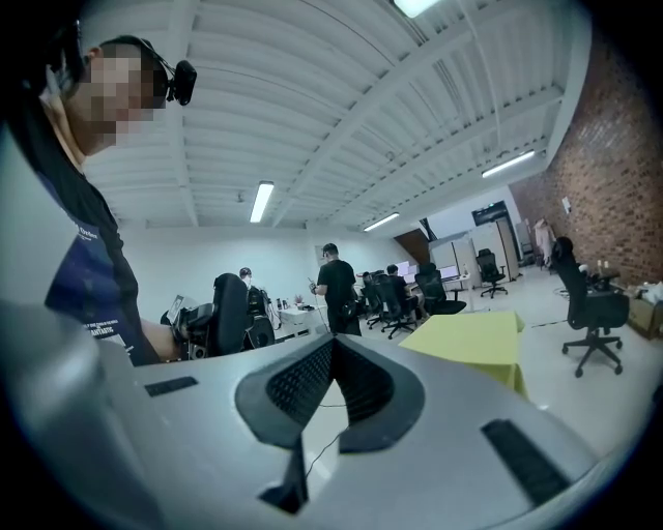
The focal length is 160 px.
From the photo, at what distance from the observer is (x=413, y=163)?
223.2 centimetres

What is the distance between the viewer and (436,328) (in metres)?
0.876

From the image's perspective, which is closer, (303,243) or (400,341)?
(400,341)

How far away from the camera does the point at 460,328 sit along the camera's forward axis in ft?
2.488

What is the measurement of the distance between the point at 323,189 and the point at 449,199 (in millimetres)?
3200

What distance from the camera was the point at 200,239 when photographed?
2.674m

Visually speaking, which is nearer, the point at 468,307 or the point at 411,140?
the point at 411,140

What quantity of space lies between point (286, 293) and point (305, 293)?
45.2 cm

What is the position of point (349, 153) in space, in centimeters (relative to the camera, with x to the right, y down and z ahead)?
(23.7, -157.3, 202.6)

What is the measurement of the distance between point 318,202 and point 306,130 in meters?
1.843

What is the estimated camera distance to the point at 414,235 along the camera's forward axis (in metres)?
5.623

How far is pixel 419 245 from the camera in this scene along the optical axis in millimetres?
5672

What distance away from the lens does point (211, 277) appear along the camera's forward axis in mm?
2661

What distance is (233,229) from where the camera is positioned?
3.114 m

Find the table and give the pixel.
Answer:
(471, 343)

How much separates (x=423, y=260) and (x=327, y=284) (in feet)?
17.895

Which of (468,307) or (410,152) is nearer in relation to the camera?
(410,152)

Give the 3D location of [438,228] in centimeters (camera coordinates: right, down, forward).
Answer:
(499.2, -155.4, 653.4)
